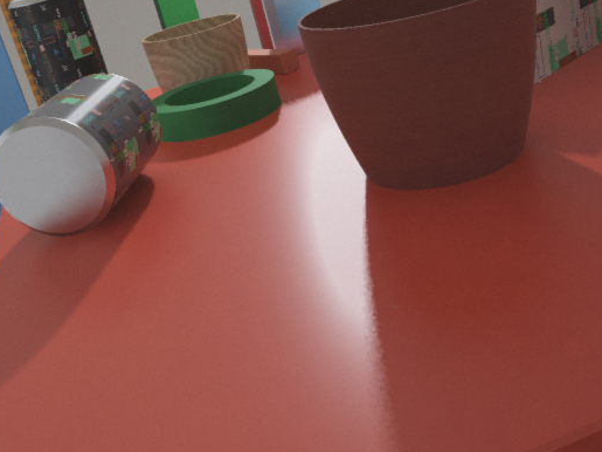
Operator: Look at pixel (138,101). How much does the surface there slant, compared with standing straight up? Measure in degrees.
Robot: ~26°
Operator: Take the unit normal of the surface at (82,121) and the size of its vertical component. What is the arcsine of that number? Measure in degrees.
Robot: ~48°
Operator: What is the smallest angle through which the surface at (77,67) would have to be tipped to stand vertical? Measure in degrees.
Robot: ~0°
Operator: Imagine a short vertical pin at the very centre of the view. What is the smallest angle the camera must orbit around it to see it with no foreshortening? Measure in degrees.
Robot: ~22°
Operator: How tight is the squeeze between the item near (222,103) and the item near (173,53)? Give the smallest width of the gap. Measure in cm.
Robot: ~0.7 cm
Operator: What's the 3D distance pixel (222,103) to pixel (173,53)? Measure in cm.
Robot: ~12.4 cm
